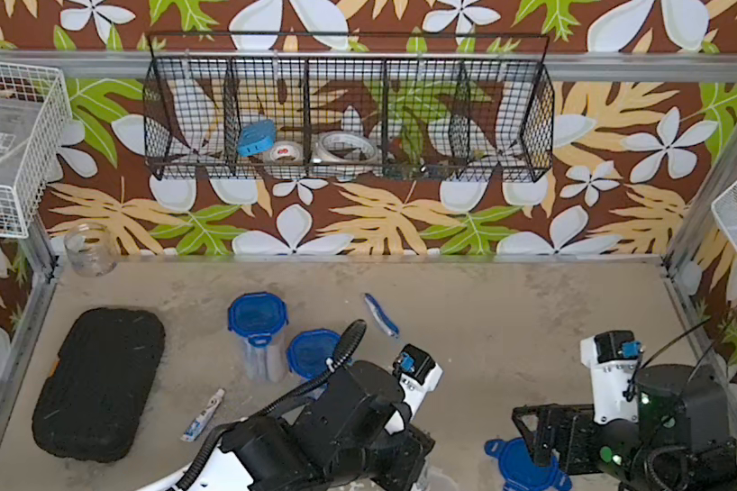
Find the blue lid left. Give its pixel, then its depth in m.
(257, 317), 0.978 m
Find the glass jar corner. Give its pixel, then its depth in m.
(92, 249), 1.237 m
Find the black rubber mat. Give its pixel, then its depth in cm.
(98, 345), 103.3 cm
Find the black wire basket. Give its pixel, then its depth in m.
(249, 107), 0.995 m
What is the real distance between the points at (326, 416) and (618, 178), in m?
0.82
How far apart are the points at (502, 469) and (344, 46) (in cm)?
65.5
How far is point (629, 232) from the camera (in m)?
1.23
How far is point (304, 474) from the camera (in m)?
0.55
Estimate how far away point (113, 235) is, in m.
1.22
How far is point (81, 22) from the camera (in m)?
0.92
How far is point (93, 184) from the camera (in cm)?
113.9
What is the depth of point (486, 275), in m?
1.21
